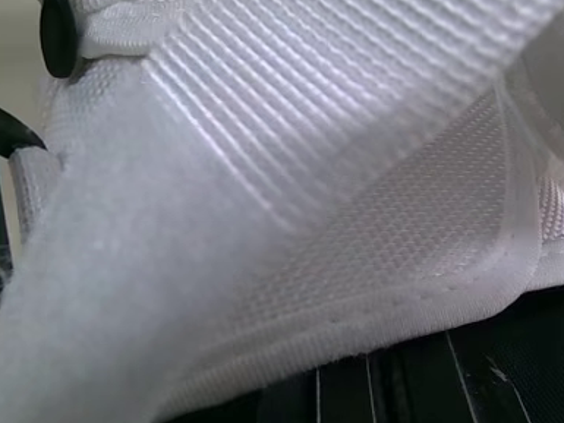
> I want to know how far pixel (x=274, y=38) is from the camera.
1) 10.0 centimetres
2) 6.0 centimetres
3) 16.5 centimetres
2) 6.0 centimetres
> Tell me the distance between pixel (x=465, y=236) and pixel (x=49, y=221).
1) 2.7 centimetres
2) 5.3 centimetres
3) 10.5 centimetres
2) 5.3 centimetres
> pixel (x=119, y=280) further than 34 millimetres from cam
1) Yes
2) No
1) Yes
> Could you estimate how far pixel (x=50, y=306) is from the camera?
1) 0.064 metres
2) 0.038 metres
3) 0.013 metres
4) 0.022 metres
1) 0.064 metres
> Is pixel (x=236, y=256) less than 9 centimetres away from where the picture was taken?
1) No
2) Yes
2) Yes
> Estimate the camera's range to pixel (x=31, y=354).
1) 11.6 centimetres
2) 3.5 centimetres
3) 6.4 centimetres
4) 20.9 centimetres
3) 6.4 centimetres
